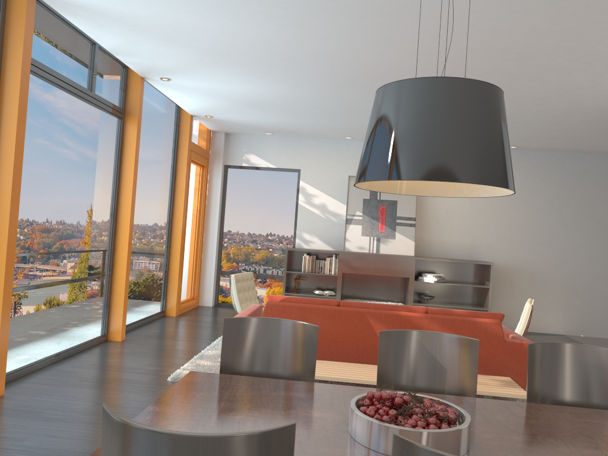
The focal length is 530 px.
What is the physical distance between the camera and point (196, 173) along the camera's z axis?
9.11m

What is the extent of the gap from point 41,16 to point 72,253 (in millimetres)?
2244

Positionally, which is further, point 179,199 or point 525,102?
point 179,199

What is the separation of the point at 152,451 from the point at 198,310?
26.0 ft

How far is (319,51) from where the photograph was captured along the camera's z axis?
16.4 feet

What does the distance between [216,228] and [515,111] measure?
5.30 m

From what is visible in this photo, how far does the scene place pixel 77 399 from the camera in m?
4.10

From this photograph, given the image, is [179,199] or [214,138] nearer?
[179,199]

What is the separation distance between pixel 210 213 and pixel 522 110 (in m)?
5.41

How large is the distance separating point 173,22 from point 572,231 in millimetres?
7540

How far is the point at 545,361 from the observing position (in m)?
2.56

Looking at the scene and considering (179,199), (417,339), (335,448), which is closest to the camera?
(335,448)

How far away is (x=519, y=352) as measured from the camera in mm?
4440

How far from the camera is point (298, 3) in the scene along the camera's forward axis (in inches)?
157

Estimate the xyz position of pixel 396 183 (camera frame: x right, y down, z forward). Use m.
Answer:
(0.38, -0.17, 2.17)

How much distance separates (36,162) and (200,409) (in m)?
3.51

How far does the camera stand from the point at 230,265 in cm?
963

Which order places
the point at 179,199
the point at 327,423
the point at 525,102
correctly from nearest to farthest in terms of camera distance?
the point at 327,423, the point at 525,102, the point at 179,199

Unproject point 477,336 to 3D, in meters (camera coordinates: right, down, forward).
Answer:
(1.46, 0.96, 4.45)

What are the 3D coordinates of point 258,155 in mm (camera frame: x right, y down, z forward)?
(-825, -1226, 9558)

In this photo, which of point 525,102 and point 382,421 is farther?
point 525,102

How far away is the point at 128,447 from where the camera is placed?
3.84ft

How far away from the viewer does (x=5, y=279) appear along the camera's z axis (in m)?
4.02
